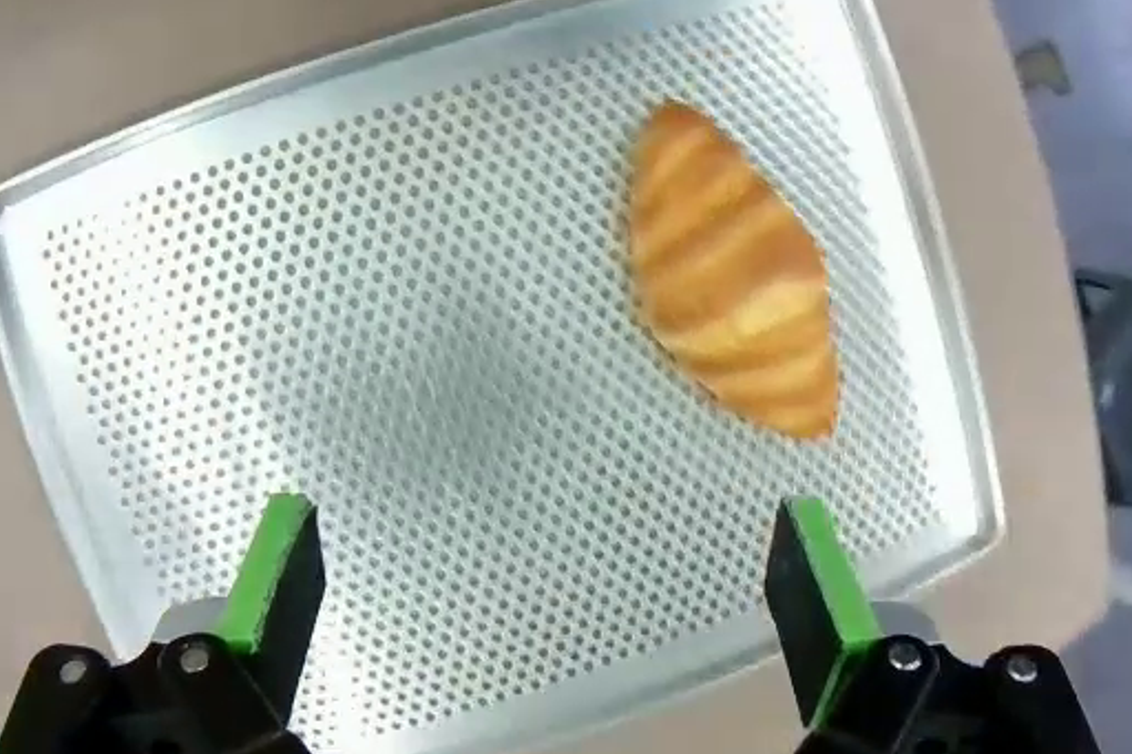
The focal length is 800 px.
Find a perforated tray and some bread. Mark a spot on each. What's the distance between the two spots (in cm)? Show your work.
Perforated tray: at (337, 281), depth ≈ 31.2 cm
Bread: at (726, 259), depth ≈ 28.1 cm
Offset in the image plane ≈ 14.8 cm
Depth offset = 31.2 − 28.1 = 3.1 cm
Straight-line distance = √(offset in the image plane² + depth offset²) = √(14.8² + 3.1²) = 15.1 cm
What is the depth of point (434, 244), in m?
0.316
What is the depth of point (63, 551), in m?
0.300
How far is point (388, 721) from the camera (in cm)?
31.3
